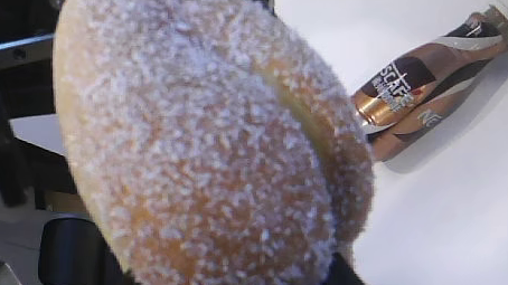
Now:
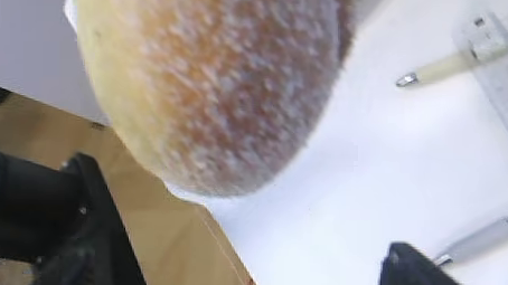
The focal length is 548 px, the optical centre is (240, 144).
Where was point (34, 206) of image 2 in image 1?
out of view
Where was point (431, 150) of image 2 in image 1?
out of view
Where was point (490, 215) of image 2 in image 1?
out of view
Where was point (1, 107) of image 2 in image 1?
hidden
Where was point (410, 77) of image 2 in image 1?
out of view
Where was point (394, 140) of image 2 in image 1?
out of view
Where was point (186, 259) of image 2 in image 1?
out of view
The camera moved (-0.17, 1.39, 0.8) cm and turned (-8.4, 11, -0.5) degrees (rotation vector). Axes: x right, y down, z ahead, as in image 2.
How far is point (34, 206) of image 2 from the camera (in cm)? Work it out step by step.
Same point in image 1: out of view, so can't triangulate
Depth ~ 53.7 cm
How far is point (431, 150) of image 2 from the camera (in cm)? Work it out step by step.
Same point in image 1: out of view, so can't triangulate
Depth ~ 37.0 cm
